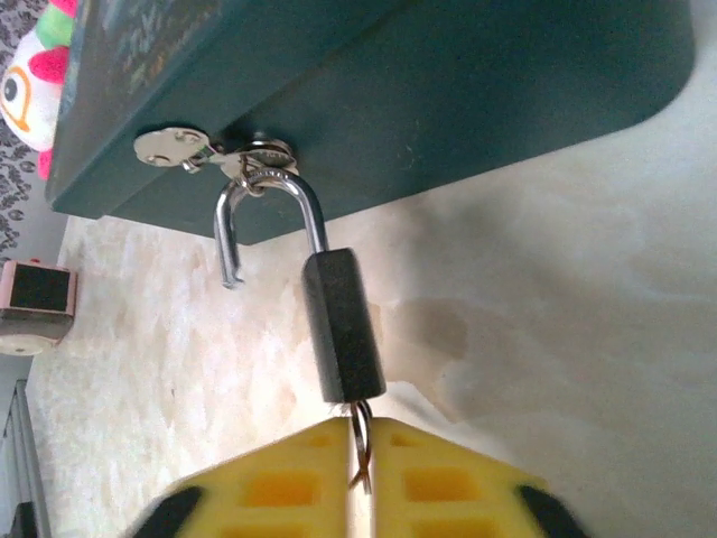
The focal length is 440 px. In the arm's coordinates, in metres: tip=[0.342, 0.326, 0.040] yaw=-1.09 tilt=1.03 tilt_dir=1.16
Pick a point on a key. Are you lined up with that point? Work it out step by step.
Key: at (359, 413)
Spot straight below the gripper: (437, 433)
Error right in the picture ≈ 0.004 m
Error up in the picture ≈ 0.006 m
Picture right, in the arm's axes = (cos(yaw), sin(yaw)) = (cos(-1.09), sin(-1.09)) = (0.462, -0.887)
Picture up, in the arm's axes = (-sin(yaw), cos(yaw)) = (0.887, 0.462)
Move = error right × picture right + error up × picture up = 0.004 × (0.462, -0.887) + 0.006 × (0.887, 0.462) = (0.007, -0.001) m
New position = tip + move = (0.342, 0.326) + (0.007, -0.001) = (0.349, 0.325) m
Length of the move = √(0.007² + (-0.001)²) = 0.007 m
Lined up (within 0.02 m)? 0.007 < 0.02, so yes
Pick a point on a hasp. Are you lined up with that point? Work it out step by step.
Hasp: at (168, 146)
Spot straight below the gripper: (437, 433)
Error right in the picture ≈ -0.016 m
Error up in the picture ≈ 0.060 m
Picture right, in the arm's axes = (cos(yaw), sin(yaw)) = (cos(-1.09), sin(-1.09)) = (0.462, -0.887)
Picture up, in the arm's axes = (-sin(yaw), cos(yaw)) = (0.887, 0.462)
Move = error right × picture right + error up × picture up = -0.016 × (0.462, -0.887) + 0.060 × (0.887, 0.462) = (0.046, 0.042) m
New position = tip + move = (0.342, 0.326) + (0.046, 0.042) = (0.388, 0.368) m
Length of the move = √(0.046² + 0.042²) = 0.062 m
Lined up (within 0.02 m)? 0.062 ≥ 0.02, so no
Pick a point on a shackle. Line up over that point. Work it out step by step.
Shackle: at (225, 235)
Spot straight below the gripper: (437, 433)
Error right in the picture ≈ -0.021 m
Error up in the picture ≈ 0.046 m
Picture right, in the arm's axes = (cos(yaw), sin(yaw)) = (cos(-1.09), sin(-1.09)) = (0.462, -0.887)
Picture up, in the arm's axes = (-sin(yaw), cos(yaw)) = (0.887, 0.462)
Move = error right × picture right + error up × picture up = -0.021 × (0.462, -0.887) + 0.046 × (0.887, 0.462) = (0.031, 0.040) m
New position = tip + move = (0.342, 0.326) + (0.031, 0.040) = (0.373, 0.366) m
Length of the move = √(0.031² + 0.040²) = 0.051 m
Lined up already (within 0.02 m)? 0.051 ≥ 0.02, so no
